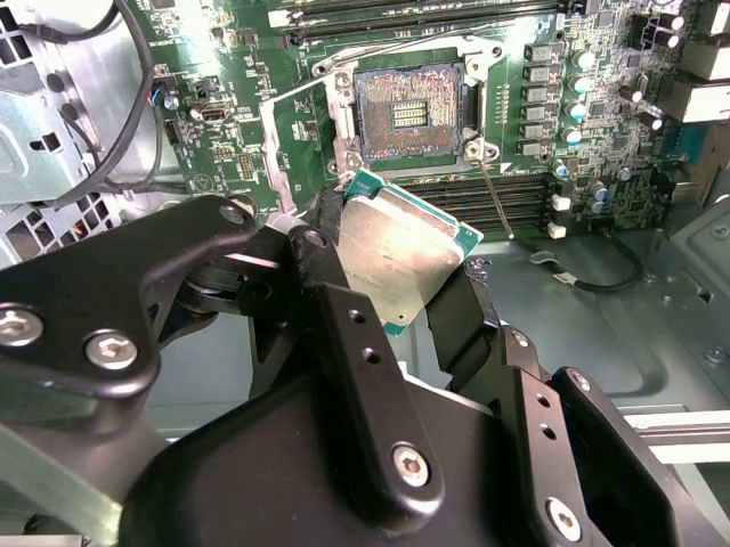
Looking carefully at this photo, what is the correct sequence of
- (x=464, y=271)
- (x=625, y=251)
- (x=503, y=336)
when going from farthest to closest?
(x=625, y=251) > (x=464, y=271) > (x=503, y=336)

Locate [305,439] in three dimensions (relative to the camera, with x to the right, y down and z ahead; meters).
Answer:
(-0.009, 0.025, 0.068)

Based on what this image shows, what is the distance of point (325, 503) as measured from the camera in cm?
6.1

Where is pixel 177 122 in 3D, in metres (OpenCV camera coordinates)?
(-0.109, -0.087, 0.263)

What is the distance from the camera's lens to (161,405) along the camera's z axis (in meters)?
0.214

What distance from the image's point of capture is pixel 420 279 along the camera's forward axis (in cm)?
14.9

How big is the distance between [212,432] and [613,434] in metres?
0.082

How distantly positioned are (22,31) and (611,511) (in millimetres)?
328

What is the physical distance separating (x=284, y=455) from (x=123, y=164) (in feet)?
0.946

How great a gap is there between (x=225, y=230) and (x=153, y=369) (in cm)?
4.3

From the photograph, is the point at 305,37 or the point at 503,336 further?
the point at 305,37

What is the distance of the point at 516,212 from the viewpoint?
290mm

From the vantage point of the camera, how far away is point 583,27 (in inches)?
9.05

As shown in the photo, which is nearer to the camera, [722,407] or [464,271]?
[464,271]

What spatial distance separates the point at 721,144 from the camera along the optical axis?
0.237m

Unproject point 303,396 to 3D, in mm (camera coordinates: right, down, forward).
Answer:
(-10, 21, 75)

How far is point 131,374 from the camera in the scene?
0.062m

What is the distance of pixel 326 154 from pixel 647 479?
23.0cm

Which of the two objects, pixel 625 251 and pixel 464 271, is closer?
pixel 464 271

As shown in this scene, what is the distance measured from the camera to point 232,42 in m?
0.237

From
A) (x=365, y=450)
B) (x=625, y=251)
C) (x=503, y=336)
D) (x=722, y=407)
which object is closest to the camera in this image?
(x=365, y=450)

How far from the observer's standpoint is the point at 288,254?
11.5 centimetres

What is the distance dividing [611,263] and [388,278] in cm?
19.2
